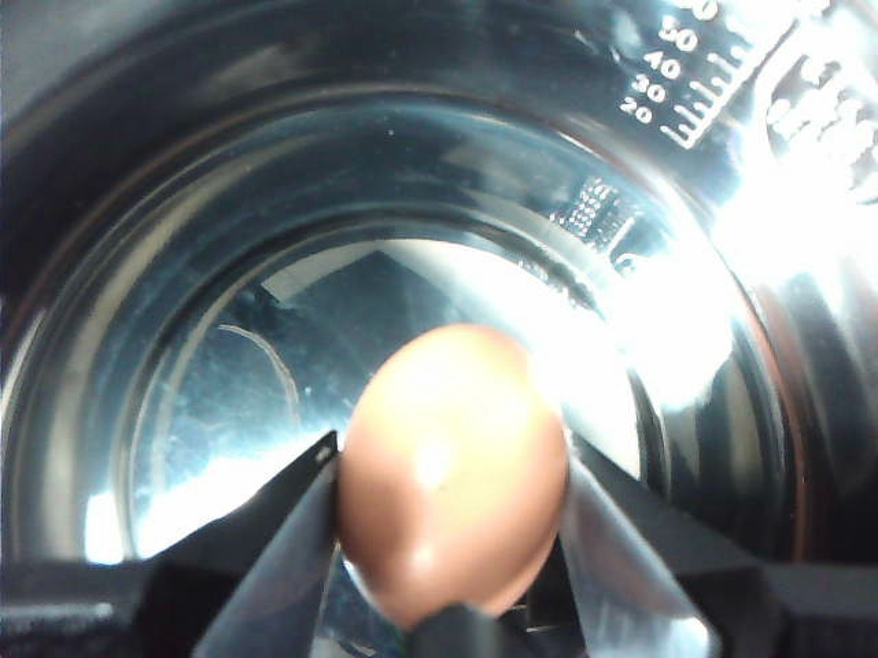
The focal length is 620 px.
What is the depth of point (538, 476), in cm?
10.0
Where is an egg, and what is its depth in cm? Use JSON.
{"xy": [453, 465], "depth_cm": 9.6}
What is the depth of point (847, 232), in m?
0.108
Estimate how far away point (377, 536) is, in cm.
9.7
